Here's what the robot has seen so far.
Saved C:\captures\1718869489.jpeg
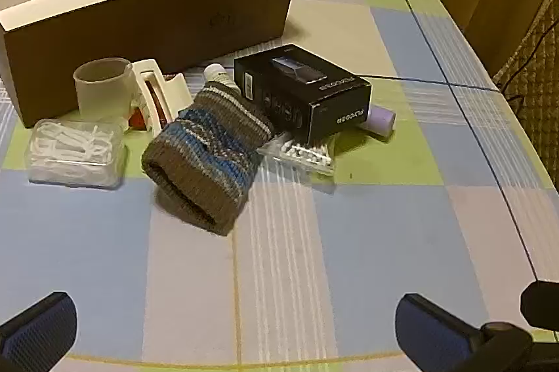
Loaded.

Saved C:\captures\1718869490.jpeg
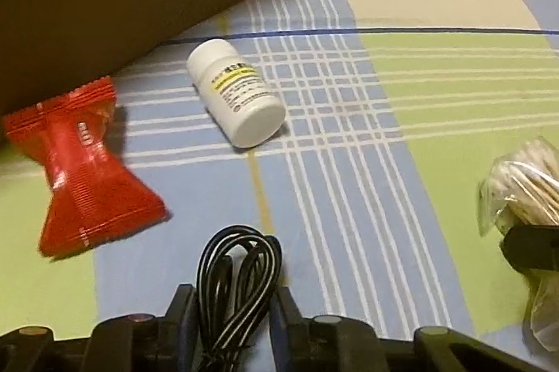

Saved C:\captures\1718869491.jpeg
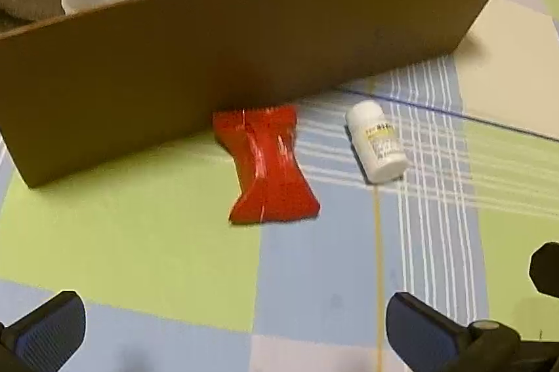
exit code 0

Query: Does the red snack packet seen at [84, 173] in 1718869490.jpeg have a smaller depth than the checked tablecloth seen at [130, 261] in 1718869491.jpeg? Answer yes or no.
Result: yes
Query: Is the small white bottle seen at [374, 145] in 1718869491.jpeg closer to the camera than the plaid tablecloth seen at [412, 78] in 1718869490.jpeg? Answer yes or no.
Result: no
